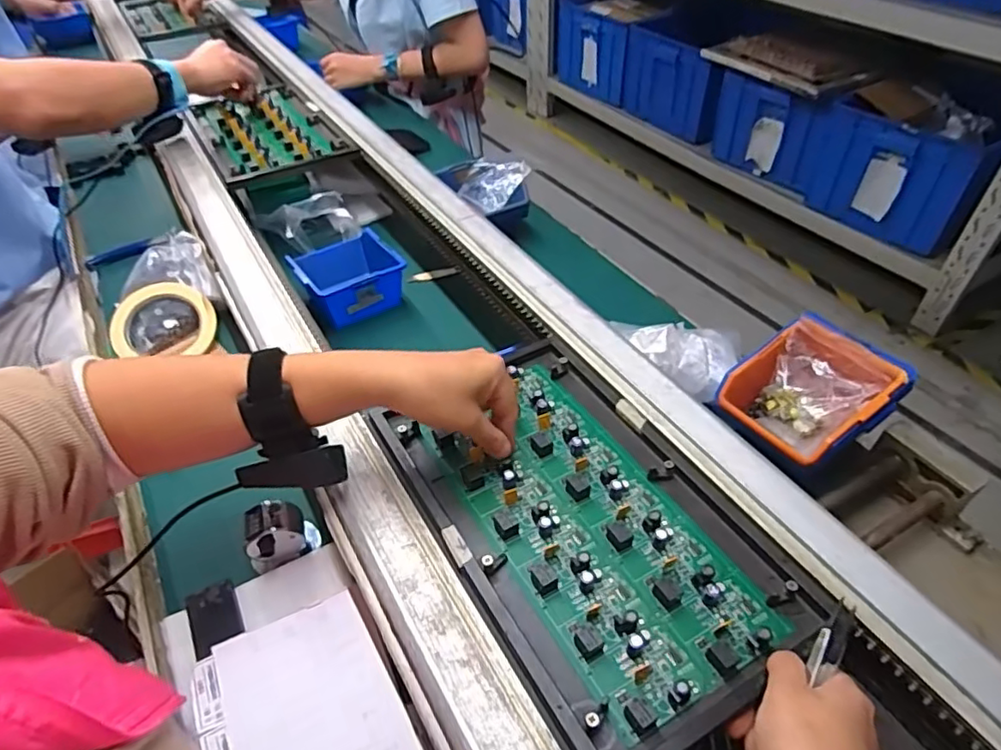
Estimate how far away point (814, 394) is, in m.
0.52
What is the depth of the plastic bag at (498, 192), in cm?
87.7
